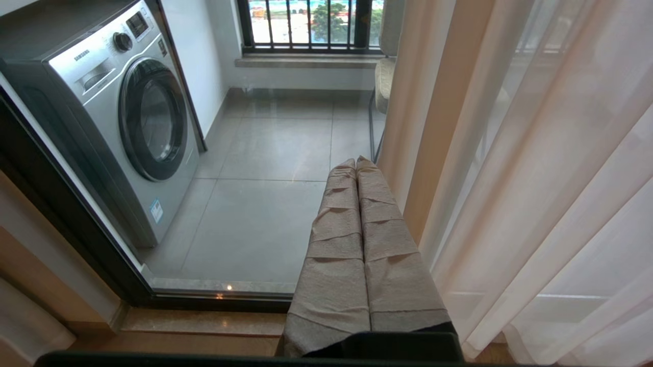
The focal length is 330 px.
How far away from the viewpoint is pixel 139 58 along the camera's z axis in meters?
1.125

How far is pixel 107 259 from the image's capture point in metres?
0.962

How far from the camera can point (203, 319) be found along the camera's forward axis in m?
1.148

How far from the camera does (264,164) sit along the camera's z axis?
5.619ft

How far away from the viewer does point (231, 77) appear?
2.021 m

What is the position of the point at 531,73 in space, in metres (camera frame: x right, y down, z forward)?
(0.260, -0.144, 0.421)

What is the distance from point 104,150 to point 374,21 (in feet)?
4.950

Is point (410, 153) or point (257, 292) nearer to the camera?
point (410, 153)

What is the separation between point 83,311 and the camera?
1.017 meters

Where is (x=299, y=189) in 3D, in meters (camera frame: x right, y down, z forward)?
(-0.144, 0.018, 1.605)

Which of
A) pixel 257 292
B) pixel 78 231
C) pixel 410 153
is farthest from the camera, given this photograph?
pixel 257 292

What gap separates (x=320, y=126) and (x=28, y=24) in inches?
49.92

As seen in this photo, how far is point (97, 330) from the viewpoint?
1095 mm

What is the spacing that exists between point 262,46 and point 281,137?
60.8cm

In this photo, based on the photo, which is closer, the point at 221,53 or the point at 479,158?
the point at 479,158

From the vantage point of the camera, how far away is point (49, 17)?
3.168ft

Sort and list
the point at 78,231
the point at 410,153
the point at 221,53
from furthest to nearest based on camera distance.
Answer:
1. the point at 221,53
2. the point at 78,231
3. the point at 410,153

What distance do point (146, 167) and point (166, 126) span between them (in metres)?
0.228

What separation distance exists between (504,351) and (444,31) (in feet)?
3.683

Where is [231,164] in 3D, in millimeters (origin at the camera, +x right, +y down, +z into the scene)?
(-507, -110, 1706)

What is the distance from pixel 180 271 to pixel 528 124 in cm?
129.1

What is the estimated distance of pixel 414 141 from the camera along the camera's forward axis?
44.1 cm
